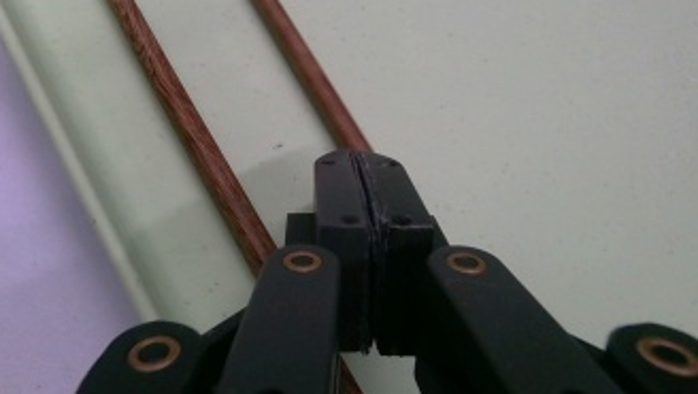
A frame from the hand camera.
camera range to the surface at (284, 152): 11.6cm.
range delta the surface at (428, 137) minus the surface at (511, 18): -2.8cm.
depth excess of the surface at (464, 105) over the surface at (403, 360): 3.3cm.
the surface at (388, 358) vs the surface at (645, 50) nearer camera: The surface at (388, 358).
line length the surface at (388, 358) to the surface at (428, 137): 6.1cm.
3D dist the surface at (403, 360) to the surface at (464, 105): 7.7cm.
